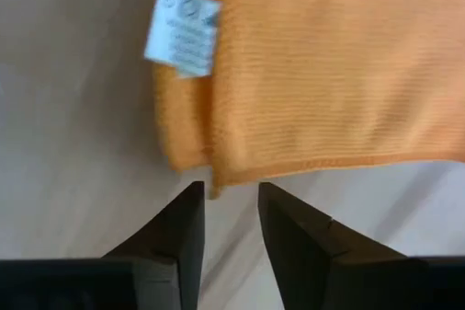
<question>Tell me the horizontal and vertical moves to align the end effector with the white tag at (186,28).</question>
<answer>Jog 17 mm to the left and 57 mm up.</answer>
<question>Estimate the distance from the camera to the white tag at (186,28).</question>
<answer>The white tag at (186,28) sits about 79 mm away.</answer>
